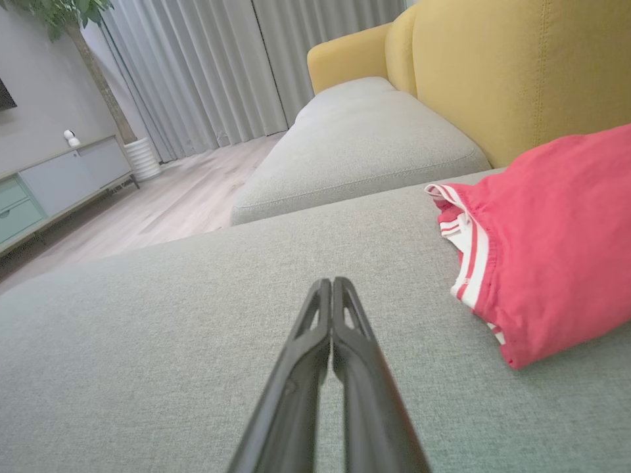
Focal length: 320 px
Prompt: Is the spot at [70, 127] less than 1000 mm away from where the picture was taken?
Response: no

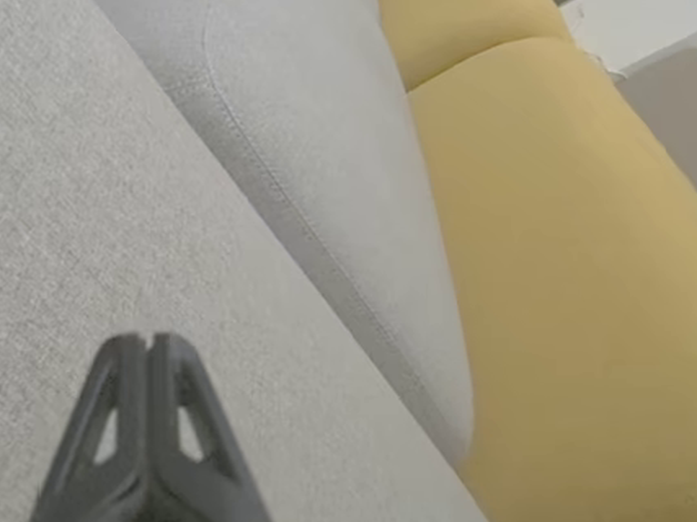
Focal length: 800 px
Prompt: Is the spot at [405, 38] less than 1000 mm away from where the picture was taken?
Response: no

